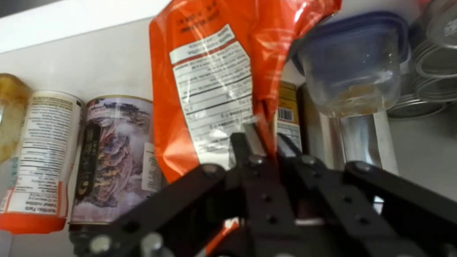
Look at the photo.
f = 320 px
Question: The orange-capped bottle length?
Answer: approximately 14.2 cm

